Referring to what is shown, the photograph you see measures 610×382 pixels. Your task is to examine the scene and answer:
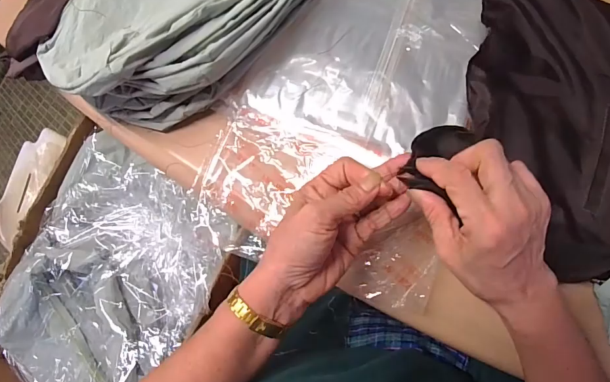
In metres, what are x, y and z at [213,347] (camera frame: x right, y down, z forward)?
(-0.071, 0.119, 0.288)

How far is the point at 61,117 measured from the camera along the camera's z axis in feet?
4.83

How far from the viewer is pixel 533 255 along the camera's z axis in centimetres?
25.3

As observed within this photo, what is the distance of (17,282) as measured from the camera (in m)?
0.54

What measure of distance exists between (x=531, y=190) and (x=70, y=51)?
1.607ft

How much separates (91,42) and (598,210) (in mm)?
595

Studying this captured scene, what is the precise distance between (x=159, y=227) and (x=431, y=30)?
443 millimetres

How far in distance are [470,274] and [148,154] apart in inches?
15.09

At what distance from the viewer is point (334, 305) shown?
1.454ft

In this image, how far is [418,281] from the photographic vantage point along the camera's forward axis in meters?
0.36

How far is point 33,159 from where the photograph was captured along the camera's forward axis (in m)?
0.94

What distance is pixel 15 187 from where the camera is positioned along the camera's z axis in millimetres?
942

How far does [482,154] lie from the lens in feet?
0.80

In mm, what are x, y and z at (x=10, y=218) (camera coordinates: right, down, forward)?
(-833, 83, 914)

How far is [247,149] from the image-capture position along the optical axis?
418mm

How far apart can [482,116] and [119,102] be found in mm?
392

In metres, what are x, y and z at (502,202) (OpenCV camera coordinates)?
(0.126, 0.008, 0.236)
